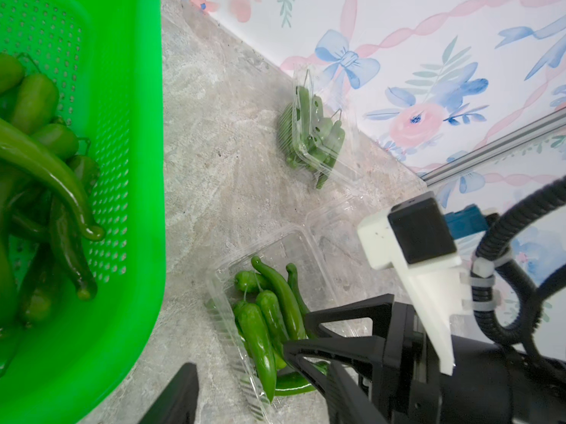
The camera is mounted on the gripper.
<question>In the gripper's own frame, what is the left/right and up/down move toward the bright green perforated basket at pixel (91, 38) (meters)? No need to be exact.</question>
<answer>left: 0.17 meters, up: 0.13 meters</answer>
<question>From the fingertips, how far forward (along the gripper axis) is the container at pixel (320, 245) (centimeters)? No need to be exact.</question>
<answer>26 centimeters</answer>
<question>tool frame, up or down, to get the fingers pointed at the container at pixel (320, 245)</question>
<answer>down</answer>
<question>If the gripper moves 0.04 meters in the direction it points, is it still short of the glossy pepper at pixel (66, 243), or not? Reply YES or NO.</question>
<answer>YES</answer>
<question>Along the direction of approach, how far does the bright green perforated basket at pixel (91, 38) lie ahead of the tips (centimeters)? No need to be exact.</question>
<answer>24 centimeters</answer>
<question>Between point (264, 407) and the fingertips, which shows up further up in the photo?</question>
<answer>the fingertips</answer>
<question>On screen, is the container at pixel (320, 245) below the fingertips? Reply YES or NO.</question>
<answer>NO</answer>
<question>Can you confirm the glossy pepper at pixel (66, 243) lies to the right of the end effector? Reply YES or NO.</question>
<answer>NO</answer>
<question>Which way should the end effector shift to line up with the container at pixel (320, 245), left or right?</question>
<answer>right</answer>
